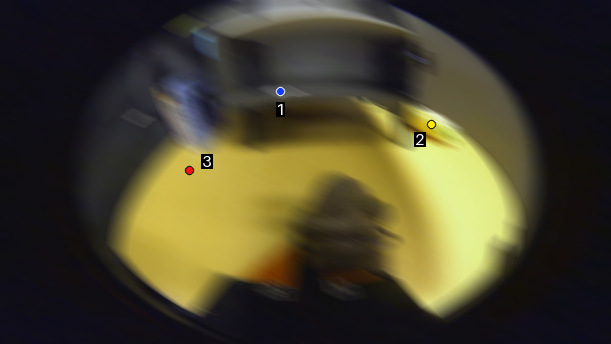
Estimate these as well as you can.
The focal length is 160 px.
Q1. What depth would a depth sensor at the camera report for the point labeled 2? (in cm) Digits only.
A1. 28.4

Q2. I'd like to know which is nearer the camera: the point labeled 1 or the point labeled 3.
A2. point labeled 1

